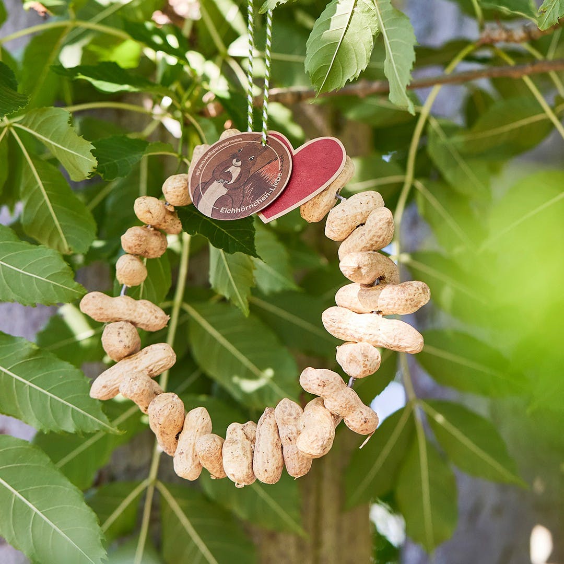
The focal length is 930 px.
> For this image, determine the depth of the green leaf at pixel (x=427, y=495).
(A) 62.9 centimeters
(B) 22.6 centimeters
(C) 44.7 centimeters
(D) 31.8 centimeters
A
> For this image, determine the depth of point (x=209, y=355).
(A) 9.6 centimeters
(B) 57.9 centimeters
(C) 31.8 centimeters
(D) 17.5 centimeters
B
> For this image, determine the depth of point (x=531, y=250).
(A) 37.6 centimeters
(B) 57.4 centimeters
B
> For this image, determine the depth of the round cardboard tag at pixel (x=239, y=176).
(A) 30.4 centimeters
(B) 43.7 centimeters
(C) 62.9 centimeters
B
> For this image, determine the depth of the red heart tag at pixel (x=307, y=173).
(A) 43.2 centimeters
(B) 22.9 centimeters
A
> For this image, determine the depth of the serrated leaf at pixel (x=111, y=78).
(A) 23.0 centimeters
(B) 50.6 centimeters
B
